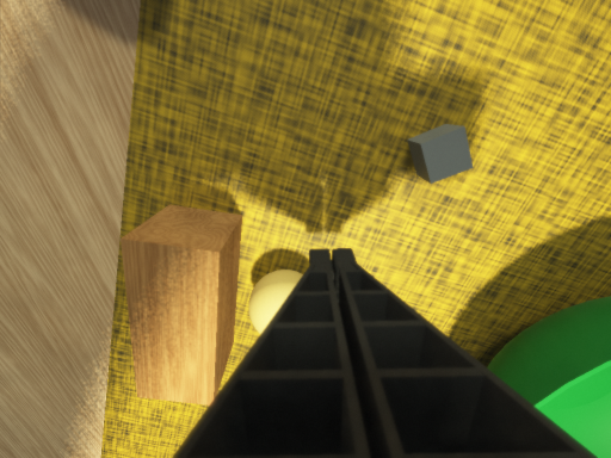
the block at (440,153) distance from viewpoint: 13.1 cm.
Euclidean point (246,128)–the block at (440,153): 9.4 cm.
point (580,50) ↔ point (6,11) distance: 25.8 cm.
point (142,85) depth estimate: 14.0 cm.
real distance point (187,175) to point (142,85): 4.6 cm.
